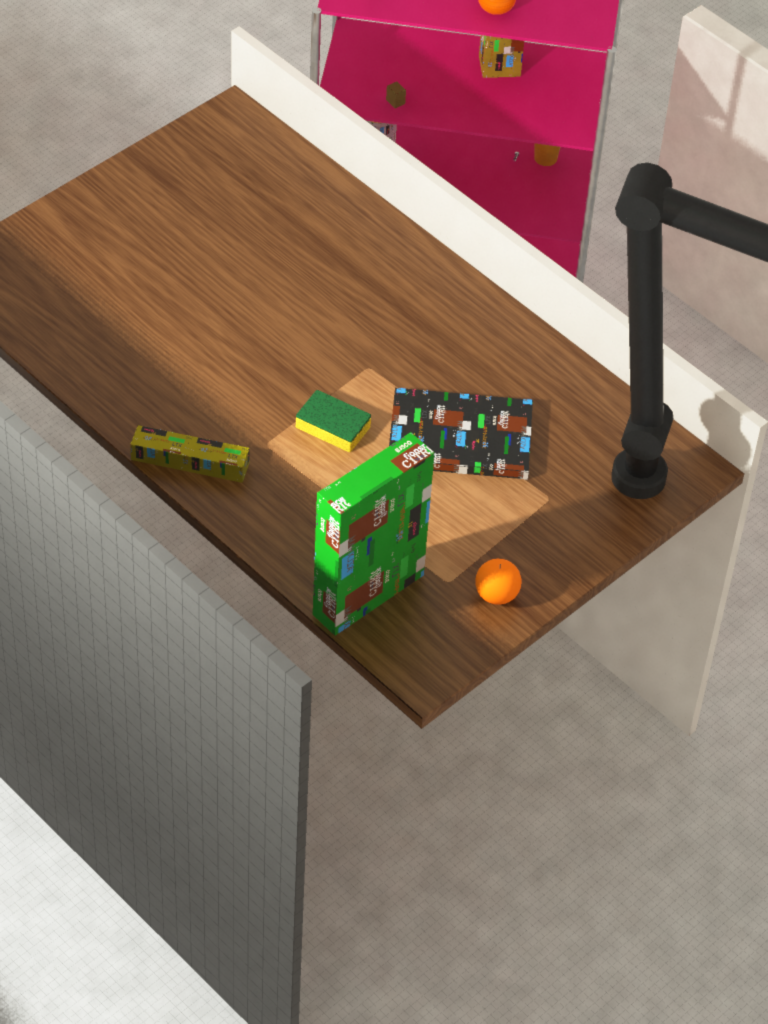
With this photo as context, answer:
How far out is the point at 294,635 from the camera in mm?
5206

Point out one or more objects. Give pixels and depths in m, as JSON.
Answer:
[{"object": "book", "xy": [467, 430], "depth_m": 4.506}, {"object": "box", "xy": [190, 453], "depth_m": 4.421}]

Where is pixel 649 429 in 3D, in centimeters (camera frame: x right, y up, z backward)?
(43.5, 13.5, -433.4)

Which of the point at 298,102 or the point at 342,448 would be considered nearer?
the point at 342,448

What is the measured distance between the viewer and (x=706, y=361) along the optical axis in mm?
5725

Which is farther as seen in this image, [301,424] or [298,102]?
[298,102]

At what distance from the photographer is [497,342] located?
4.670 meters

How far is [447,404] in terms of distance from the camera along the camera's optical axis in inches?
178.80

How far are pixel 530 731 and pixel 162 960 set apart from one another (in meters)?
0.854

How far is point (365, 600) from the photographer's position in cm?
423.9

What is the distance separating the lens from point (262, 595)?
5265mm

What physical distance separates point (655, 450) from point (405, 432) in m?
0.435

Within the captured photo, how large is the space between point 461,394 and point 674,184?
1.284 metres

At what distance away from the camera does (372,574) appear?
420.0 cm

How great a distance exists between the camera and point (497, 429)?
451.0 cm

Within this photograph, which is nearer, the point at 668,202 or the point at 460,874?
the point at 668,202

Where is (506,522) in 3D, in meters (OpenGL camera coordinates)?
(0.204, -0.018, -4.407)

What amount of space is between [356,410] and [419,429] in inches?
4.42
